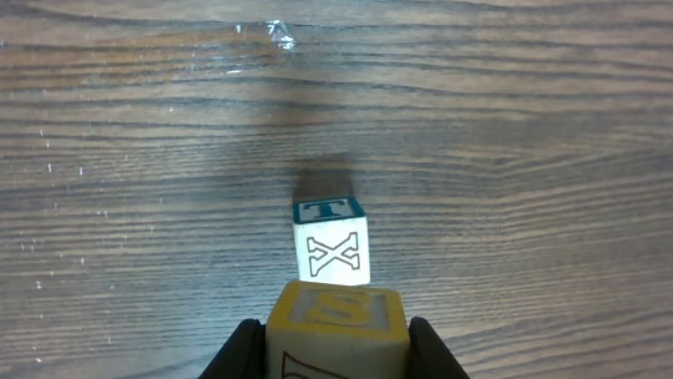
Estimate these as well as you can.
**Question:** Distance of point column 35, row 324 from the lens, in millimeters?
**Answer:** Approximately 187 millimeters.

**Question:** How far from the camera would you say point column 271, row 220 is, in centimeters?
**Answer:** Its depth is about 18.8 centimeters.

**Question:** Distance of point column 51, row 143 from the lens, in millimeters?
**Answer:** I'd say 167 millimeters.

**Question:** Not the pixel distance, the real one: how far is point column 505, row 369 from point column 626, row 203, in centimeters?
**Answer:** That's roughly 10.9 centimeters.

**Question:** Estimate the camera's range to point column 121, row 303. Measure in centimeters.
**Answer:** Point column 121, row 303 sits about 19.0 centimeters away.

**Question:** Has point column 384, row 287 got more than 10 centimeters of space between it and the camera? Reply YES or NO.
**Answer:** YES.

